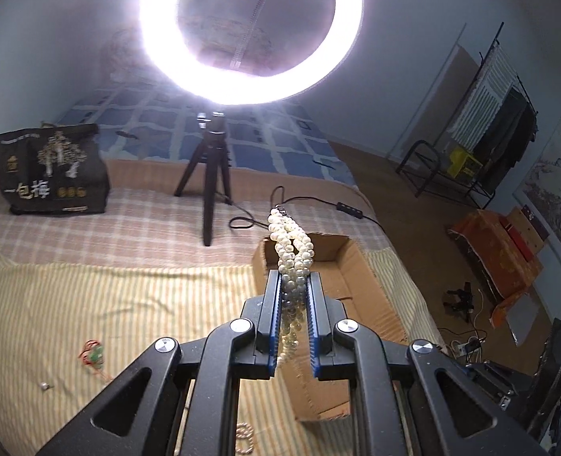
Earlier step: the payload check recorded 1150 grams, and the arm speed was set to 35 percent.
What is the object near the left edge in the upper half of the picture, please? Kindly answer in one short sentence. It is a black bag with pale printed designs on it.
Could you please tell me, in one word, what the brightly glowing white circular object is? Light
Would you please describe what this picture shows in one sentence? A black two-fingered gripper holds strands of white beads above an open cardboard box on a striped cloth, with a lit ring light on a tripod behind it and a clothes rack in the background.
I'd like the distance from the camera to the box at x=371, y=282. 365 mm
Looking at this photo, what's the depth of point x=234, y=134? 705 mm
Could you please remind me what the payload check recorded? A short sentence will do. The payload check recorded 1150 grams.
